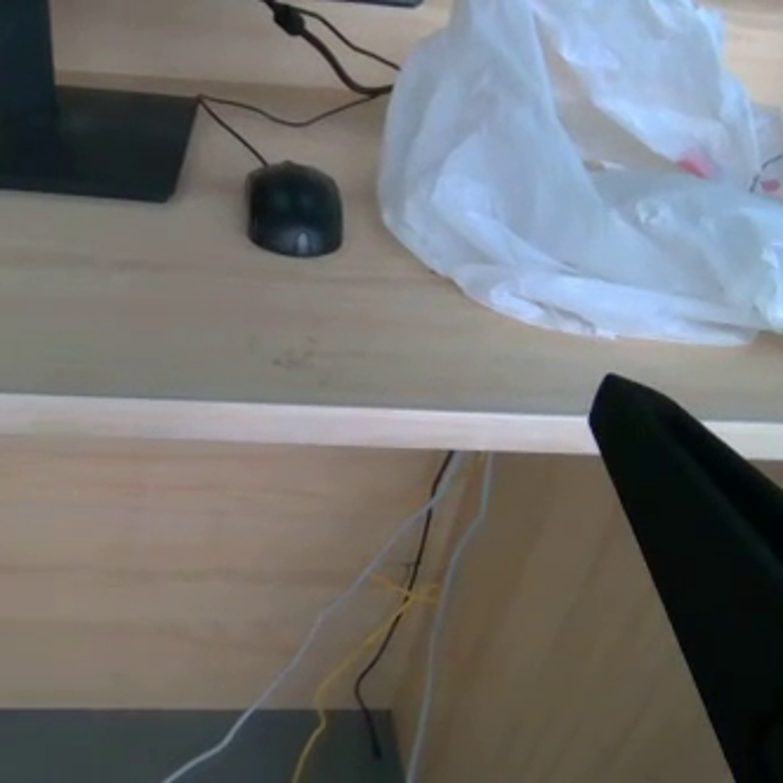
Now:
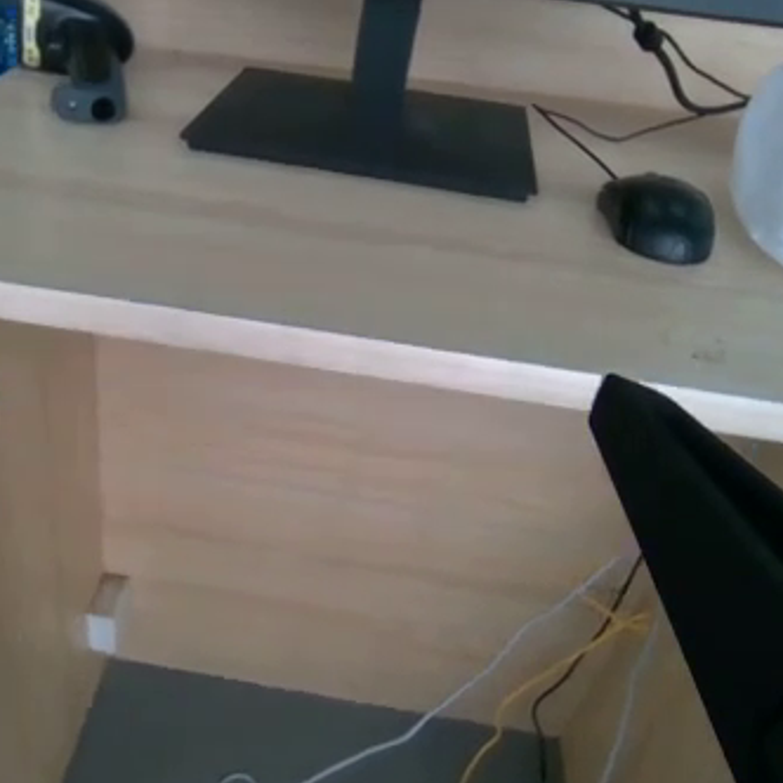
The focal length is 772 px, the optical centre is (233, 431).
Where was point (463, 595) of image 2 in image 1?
[268, 589]
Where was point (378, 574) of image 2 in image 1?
[181, 581]
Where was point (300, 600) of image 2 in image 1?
[108, 618]
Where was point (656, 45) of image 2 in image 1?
[301, 29]
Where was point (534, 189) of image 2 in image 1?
[175, 188]
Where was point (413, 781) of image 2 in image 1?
[248, 781]
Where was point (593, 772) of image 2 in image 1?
[413, 741]
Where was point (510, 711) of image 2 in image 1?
[330, 693]
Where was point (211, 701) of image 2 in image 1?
[34, 736]
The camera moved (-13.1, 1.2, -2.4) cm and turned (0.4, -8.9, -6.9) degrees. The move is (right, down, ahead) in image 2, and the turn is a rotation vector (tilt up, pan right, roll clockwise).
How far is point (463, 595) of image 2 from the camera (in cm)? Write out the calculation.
Match in image 1: (268, 589)
Lens distortion: small
Corrected for the turn = (268, 589) rotated by (-0.4, 8.9, 6.9) degrees = (370, 608)
Shift in x = 370 - 463 = -93 px
Pixels from centre = 370 - 233 = 137 px
Depth = (focal length * move right - pixels from centre * move ahead) / shift = (772 * (-13.1) - 137 * (-2.4)) / (-93) = (-10113.2 - (-328.8)) / (-93) = -9784.4 / (-93) = 105.2 cm
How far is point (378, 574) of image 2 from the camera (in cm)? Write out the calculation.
Match in image 1: (181, 581)
Lens distortion: small
Corrected for the turn = (181, 581) rotated by (-0.4, 8.9, 6.9) degrees = (283, 586)
Shift in x = 283 - 378 = -95 px
Pixels from centre = 283 - 233 = 50 px
Depth = (focal length * move right - pixels from centre * move ahead) / shift = (772 * (-13.1) - 50 * (-2.4)) / (-95) = (-10113.2 - (-120)) / (-95) = -9993.2 / (-95) = 105.2 cm
